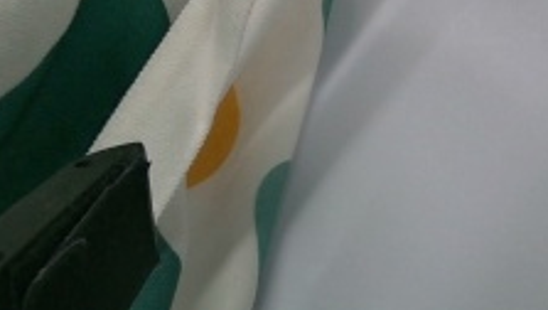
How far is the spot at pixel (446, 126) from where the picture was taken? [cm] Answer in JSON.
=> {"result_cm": 23.2}
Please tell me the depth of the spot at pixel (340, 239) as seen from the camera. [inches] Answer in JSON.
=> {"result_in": 8.3}
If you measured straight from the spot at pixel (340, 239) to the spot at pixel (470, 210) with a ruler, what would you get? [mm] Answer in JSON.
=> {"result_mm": 56}
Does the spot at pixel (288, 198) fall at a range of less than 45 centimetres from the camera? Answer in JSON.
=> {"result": true}
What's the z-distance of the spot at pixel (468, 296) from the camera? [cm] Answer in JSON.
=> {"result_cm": 19.9}
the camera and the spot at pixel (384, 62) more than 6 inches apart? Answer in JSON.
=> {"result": true}
